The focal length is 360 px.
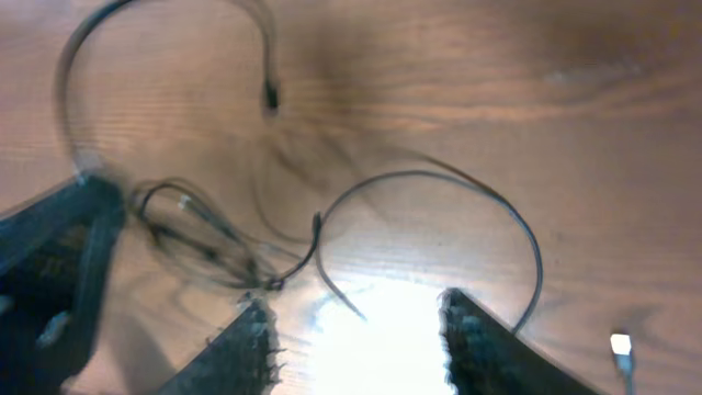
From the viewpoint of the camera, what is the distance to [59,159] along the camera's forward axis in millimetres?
591

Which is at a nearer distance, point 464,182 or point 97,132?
point 464,182

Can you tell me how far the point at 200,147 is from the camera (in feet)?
1.640

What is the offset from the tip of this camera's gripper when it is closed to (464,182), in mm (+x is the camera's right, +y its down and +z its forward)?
(127, -49, 290)

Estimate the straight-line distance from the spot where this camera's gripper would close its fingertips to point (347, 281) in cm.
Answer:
33.4

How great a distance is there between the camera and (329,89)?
44.1cm

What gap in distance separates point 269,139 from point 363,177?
5.44 inches

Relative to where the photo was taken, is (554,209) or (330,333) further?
(330,333)

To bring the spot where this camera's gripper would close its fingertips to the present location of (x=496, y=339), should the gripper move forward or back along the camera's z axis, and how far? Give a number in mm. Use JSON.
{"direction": "back", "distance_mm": 27}

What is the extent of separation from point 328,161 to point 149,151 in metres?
0.289

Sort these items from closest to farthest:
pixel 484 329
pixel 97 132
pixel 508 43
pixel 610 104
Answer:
pixel 484 329, pixel 610 104, pixel 508 43, pixel 97 132

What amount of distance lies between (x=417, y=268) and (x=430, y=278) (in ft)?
0.058

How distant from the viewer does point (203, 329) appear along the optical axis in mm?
484

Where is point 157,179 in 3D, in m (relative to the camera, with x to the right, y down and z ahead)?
(-0.281, -0.025, 0.522)

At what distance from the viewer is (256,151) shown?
0.470 m

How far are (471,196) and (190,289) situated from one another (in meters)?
0.391

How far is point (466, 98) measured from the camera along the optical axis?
388mm

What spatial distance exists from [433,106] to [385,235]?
155mm

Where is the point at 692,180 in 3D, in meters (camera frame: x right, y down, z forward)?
(0.314, -0.014, 0.322)

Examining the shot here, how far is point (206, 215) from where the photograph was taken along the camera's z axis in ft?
1.609

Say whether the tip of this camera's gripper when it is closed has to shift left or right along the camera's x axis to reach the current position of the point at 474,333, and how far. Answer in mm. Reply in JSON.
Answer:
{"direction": "right", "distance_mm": 27}

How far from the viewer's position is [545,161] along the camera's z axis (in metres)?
0.361

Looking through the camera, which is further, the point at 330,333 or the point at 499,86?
the point at 330,333

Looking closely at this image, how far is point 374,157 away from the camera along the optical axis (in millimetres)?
419

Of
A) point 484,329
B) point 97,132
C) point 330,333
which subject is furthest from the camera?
point 97,132

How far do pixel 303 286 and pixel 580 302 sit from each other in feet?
0.979

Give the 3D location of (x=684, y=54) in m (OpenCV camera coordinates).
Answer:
(0.313, -0.131, 0.328)
